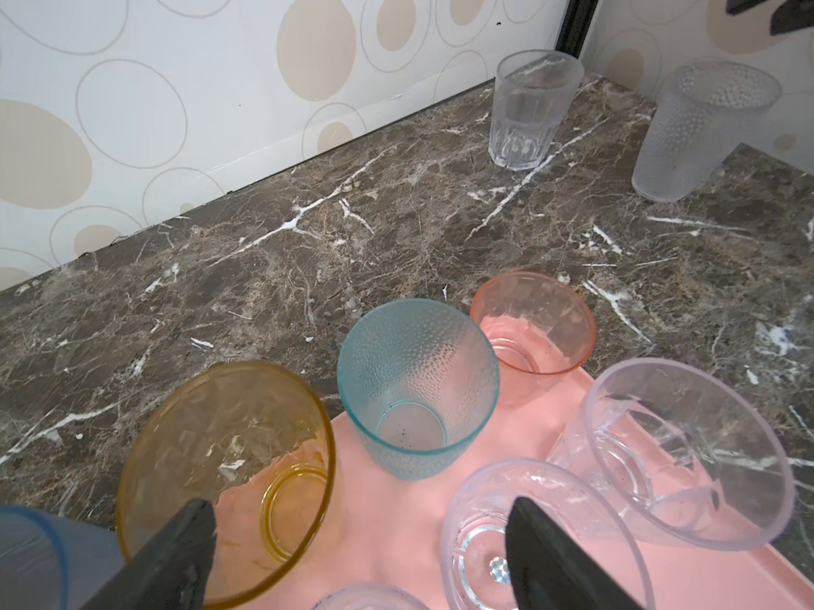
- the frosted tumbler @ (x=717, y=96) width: 80 millimetres
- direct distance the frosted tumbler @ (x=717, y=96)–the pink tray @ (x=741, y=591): 376 millimetres
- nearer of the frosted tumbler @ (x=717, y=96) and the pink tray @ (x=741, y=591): The pink tray
